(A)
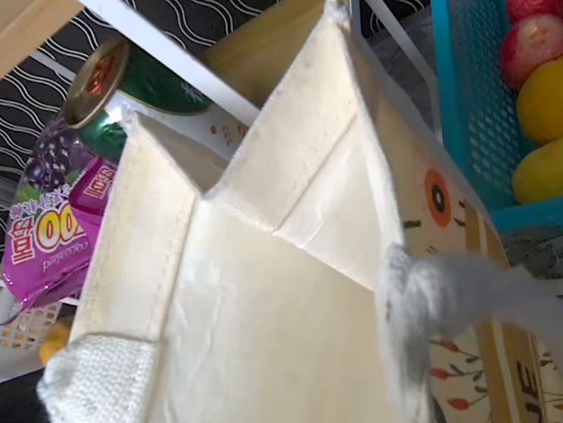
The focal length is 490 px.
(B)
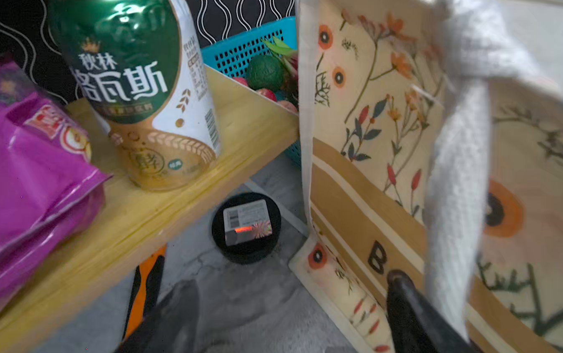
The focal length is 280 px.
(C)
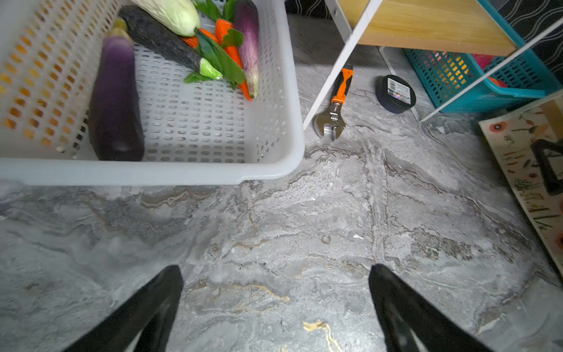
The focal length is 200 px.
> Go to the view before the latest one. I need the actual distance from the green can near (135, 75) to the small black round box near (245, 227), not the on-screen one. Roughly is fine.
~23 centimetres
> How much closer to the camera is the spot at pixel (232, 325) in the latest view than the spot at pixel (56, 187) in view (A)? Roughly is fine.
17 centimetres
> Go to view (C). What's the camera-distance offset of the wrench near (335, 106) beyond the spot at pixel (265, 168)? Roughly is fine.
~19 centimetres
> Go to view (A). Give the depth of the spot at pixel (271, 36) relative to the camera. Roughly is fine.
~40 centimetres
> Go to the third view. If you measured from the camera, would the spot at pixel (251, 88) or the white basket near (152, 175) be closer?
The white basket near (152, 175)
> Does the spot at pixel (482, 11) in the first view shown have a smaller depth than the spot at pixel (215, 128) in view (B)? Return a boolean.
False
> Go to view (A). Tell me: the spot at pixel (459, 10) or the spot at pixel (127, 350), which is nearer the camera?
The spot at pixel (127, 350)
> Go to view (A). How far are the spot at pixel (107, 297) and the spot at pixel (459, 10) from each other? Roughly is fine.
~34 centimetres
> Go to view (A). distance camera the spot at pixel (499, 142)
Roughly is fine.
~35 centimetres
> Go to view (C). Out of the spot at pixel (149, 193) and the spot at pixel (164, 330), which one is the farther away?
The spot at pixel (149, 193)
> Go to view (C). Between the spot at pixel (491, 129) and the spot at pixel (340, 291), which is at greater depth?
The spot at pixel (491, 129)
